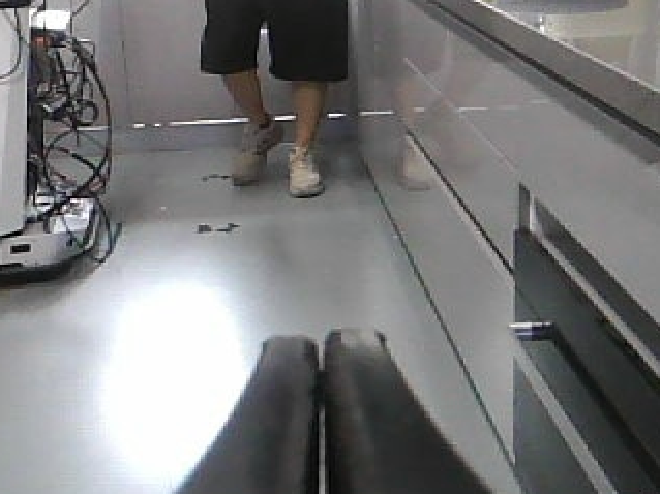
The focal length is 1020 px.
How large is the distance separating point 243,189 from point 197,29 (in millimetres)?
712

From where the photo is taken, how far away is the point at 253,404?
100 mm

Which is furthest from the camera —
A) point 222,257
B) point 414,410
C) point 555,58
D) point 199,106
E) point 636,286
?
point 199,106

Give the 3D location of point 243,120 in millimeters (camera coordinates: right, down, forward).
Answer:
(-323, -470, 3780)

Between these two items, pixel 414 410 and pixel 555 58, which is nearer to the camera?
pixel 414 410

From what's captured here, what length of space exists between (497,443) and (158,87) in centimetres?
231.3

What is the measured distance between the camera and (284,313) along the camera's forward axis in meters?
2.37

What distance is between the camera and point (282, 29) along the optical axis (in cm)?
314.5

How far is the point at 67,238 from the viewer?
8.711 ft

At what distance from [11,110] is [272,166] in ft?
3.78

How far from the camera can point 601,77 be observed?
1.02 meters

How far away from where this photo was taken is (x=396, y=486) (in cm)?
8.5

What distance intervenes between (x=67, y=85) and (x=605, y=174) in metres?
2.02

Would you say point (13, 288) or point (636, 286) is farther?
point (13, 288)

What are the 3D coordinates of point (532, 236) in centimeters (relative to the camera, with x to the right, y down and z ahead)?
(27.6, -1.5, 140.3)

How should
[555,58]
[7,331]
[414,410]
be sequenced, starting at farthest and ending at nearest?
1. [7,331]
2. [555,58]
3. [414,410]

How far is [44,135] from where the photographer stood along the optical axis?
9.843 feet

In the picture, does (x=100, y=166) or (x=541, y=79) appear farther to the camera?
(x=100, y=166)

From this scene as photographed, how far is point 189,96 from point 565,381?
268.2 cm

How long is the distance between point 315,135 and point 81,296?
1.08 m

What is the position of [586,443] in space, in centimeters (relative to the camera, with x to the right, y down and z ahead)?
(27.8, 21.1, 114.6)

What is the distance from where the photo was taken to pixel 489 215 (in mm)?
1631

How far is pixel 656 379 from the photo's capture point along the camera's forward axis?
3.291 ft
